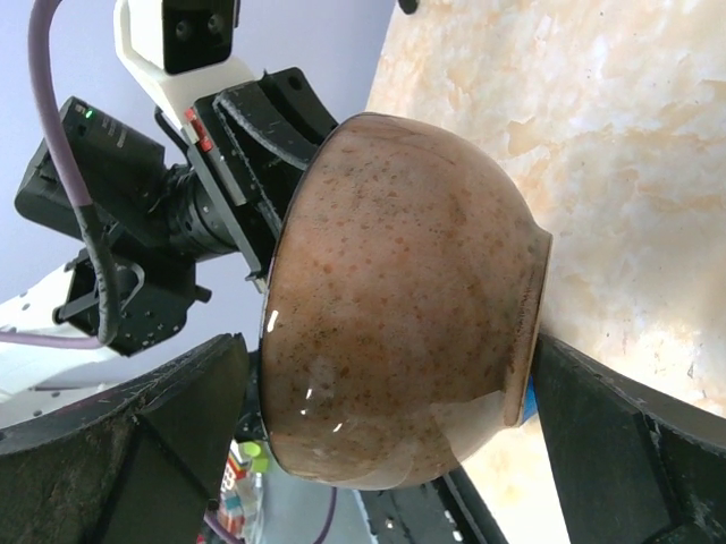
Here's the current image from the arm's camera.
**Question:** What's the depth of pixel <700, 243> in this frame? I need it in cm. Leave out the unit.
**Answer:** 22.9

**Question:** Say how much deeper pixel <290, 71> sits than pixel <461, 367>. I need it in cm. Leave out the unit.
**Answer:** 12.9

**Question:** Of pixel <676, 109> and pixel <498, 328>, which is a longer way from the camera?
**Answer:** pixel <676, 109>

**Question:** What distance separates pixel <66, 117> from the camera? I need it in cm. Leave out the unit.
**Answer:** 25.6

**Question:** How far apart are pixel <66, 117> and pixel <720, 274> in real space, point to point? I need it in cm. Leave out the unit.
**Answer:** 33.0

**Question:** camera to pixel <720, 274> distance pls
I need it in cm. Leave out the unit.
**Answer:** 21.9

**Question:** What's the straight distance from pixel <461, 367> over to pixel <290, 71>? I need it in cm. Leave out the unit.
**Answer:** 19.0

